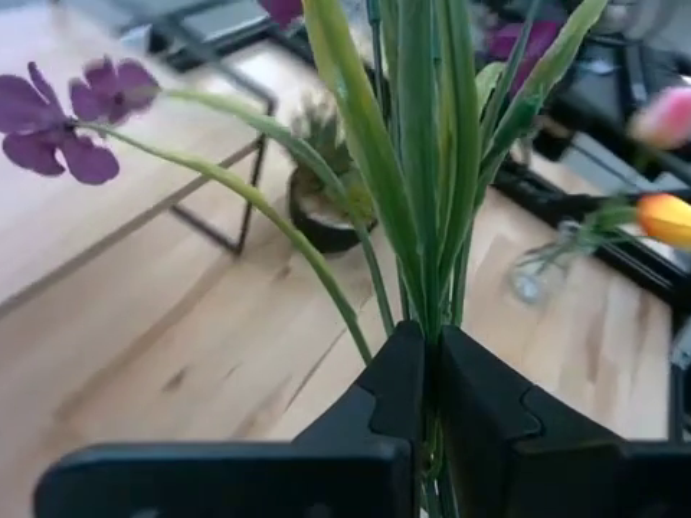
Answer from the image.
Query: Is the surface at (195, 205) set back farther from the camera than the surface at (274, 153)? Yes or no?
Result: no
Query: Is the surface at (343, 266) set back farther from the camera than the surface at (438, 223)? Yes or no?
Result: yes
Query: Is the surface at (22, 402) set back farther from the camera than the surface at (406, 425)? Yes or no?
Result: yes
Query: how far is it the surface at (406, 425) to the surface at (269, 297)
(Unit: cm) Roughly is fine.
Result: 43 centimeters
